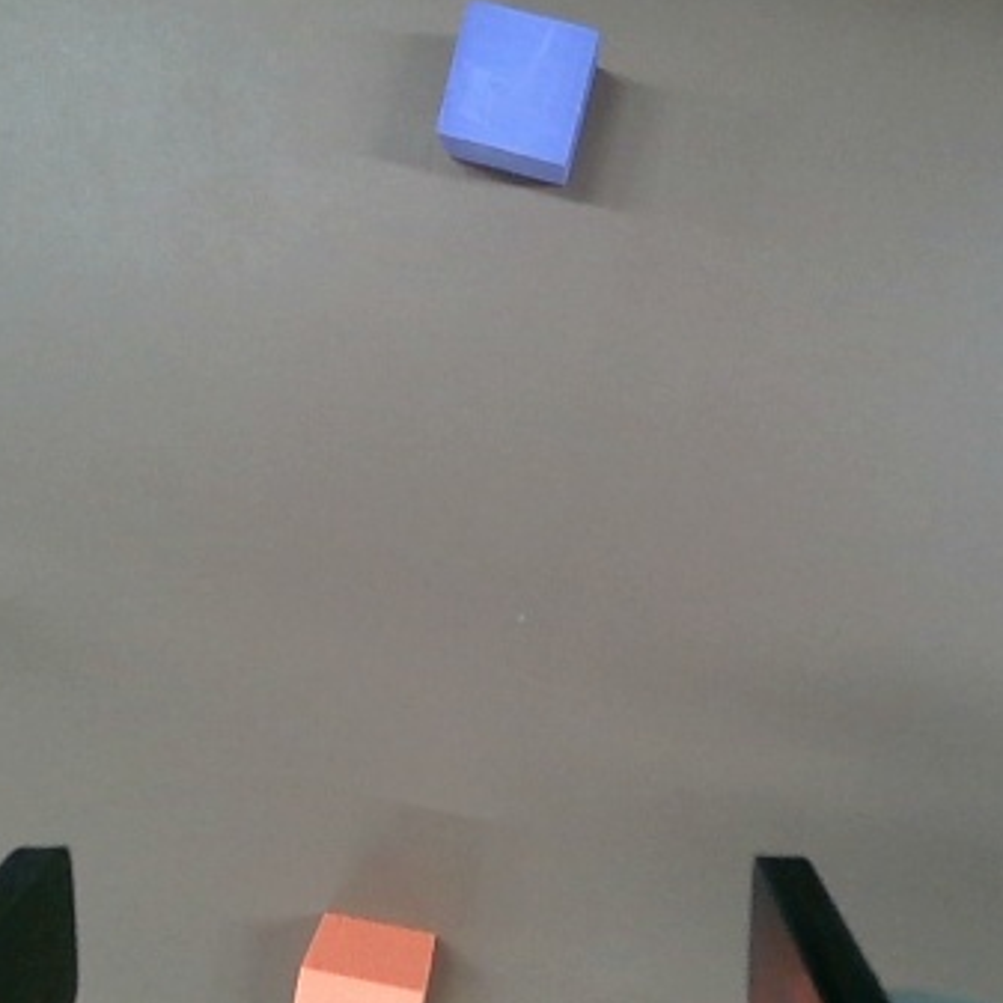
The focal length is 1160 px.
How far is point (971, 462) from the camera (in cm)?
56.7
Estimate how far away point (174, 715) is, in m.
0.60
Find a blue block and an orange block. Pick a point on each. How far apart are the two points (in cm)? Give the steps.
Blue block: pixel (522, 81), depth: about 50.0 cm
Orange block: pixel (367, 971), depth: about 55.7 cm
Difference across the image: about 42.0 cm
Depth difference = 55.7 - 50.0 = 5.7 cm
Distance = sqrt(difference across the image^2 + depth difference^2) = sqrt(42.0^2 + 5.7^2) = 42.4 cm
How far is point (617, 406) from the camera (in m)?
0.57
